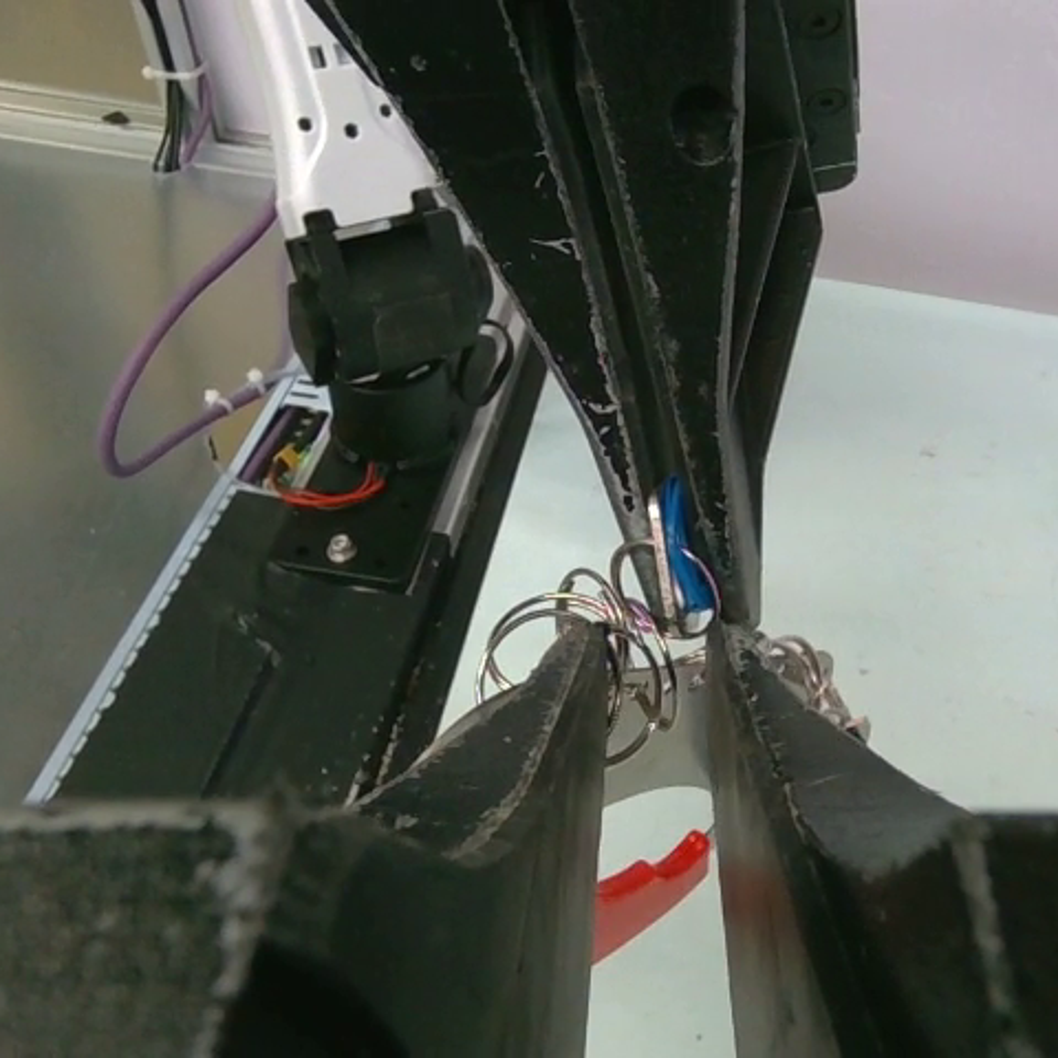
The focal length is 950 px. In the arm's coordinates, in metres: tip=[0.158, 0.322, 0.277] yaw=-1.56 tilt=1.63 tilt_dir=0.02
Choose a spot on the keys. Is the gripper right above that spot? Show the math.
Keys: pixel (679, 556)
Going straight down, the gripper lands at: (656, 641)
Offset right in the picture: about 0.001 m
Offset up in the picture: about 0.004 m
Picture right, in the arm's axes = (cos(yaw), sin(yaw)) = (cos(-1.56), sin(-1.56)) = (0.011, -1.000)
Picture up, in the arm's axes = (-sin(yaw), cos(yaw)) = (1.000, 0.011)
Move = offset right * picture right + offset up * picture up = 0.001 * (0.011, -1.000) + 0.004 * (1.000, 0.011) = (0.004, -0.001) m
New position = tip + move = (0.158, 0.322) + (0.004, -0.001) = (0.162, 0.321) m
Length of the move = sqrt(0.004^2 + (-0.001)^2) = 0.004 m
Lined up (within 0.02 m)? 0.004 < 0.02, so yes
